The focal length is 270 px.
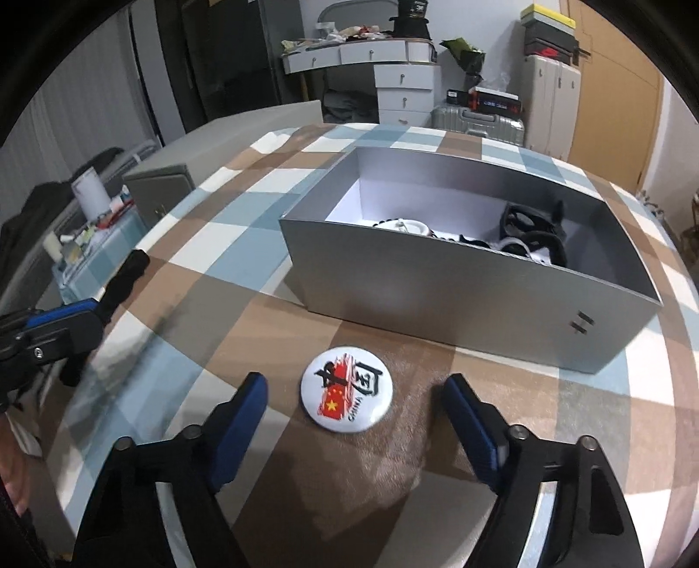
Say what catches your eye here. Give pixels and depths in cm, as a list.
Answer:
- badge (347,389): 11.8 cm
- grey box (481,302): 10.4 cm

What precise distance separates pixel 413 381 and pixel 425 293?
0.143ft

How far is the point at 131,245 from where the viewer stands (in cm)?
57.4

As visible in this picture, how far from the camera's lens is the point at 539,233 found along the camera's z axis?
0.120 metres

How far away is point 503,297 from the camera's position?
0.098 meters

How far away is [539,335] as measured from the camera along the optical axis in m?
0.105

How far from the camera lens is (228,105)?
155.0cm

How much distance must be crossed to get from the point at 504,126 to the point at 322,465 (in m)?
1.408

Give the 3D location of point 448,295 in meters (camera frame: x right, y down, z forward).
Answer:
(0.038, -0.003, 0.108)

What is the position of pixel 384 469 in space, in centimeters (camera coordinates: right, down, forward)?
(1.2, 7.1, 9.9)

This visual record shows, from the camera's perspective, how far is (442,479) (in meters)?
0.093

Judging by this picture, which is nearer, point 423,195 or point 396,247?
point 396,247

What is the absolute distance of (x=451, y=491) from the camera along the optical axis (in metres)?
0.089

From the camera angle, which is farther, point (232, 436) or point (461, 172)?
point (461, 172)

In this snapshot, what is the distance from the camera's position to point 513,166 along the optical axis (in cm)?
28.2

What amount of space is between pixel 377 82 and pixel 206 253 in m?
1.578

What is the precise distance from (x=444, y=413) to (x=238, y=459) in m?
0.089

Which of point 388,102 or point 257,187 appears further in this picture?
point 388,102
